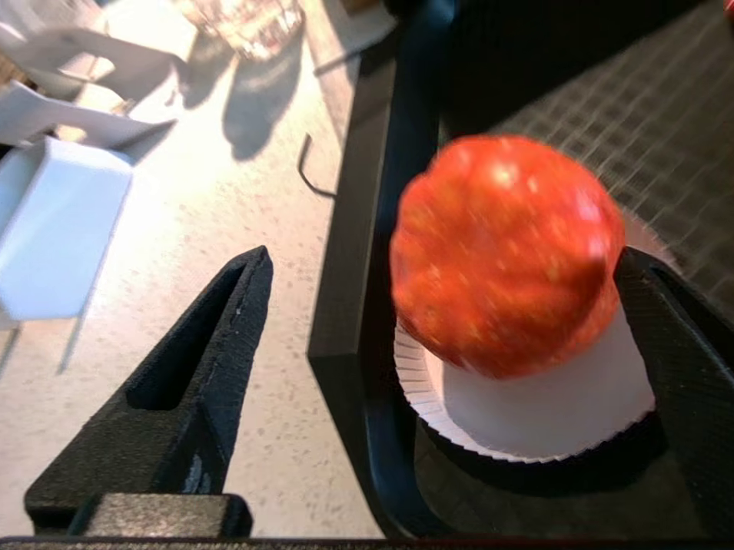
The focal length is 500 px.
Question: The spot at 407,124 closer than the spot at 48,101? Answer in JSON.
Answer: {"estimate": true}

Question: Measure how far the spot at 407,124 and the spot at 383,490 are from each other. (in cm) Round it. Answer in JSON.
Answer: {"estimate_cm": 17}

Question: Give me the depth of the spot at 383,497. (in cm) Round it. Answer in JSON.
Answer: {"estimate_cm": 20}

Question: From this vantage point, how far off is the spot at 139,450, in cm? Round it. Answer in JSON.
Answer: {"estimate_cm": 7}

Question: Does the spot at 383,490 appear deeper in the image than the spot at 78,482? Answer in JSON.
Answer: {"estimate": true}

